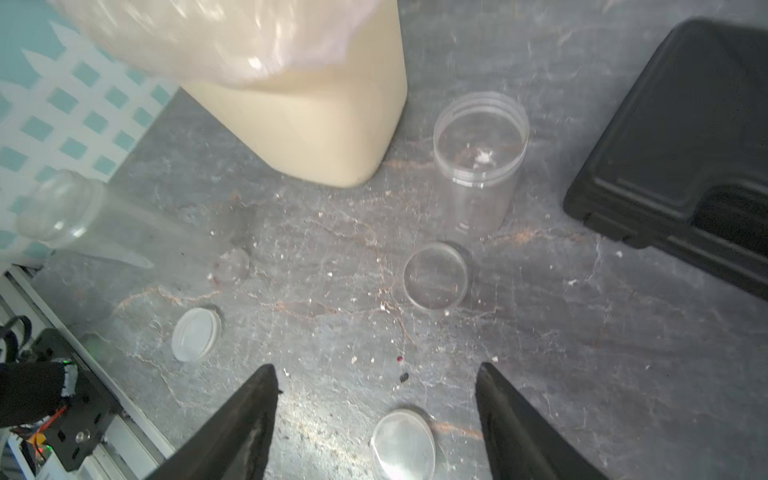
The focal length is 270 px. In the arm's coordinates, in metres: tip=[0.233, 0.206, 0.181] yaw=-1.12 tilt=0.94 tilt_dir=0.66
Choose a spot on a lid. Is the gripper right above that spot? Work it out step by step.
Lid: at (198, 327)
Where the gripper would land: (428, 378)
Gap right in the picture ≈ -0.264 m
Gap up in the picture ≈ 0.045 m
Picture right, in the arm's axes = (cos(yaw), sin(yaw)) = (cos(-1.12), sin(-1.12)) = (0.436, -0.900)
Picture up, in the arm's axes = (-sin(yaw), cos(yaw)) = (0.900, 0.436)
Move = gap right × picture right + gap up × picture up = -0.264 × (0.436, -0.900) + 0.045 × (0.900, 0.436) = (-0.075, 0.257) m
New position = tip + move = (0.233, 0.206) + (-0.075, 0.257) = (0.158, 0.463) m
Distance to move = √((-0.075)² + 0.257²) = 0.268 m
Lined up (within 0.02 m)? 0.268 ≥ 0.02, so no
